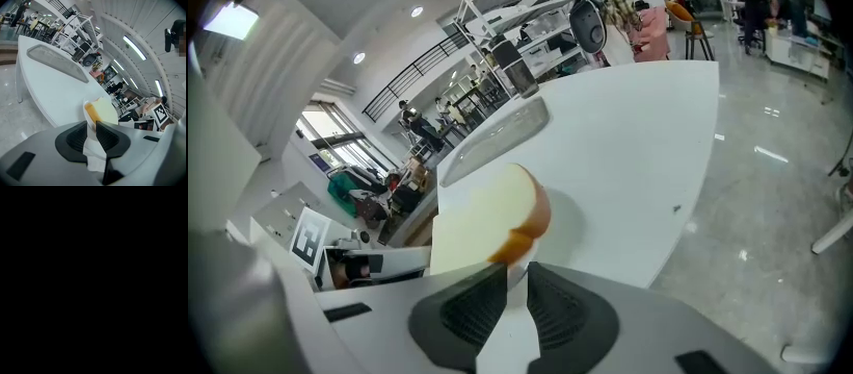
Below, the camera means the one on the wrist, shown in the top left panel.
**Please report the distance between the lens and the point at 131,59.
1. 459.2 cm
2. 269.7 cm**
2

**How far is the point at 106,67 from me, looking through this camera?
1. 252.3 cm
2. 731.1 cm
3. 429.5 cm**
3

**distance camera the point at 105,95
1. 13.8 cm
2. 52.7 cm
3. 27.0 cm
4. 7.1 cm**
2

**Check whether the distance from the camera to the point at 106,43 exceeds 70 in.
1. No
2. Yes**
2

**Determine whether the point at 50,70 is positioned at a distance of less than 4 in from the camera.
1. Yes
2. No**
2

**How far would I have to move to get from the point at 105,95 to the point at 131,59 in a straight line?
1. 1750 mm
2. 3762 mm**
2

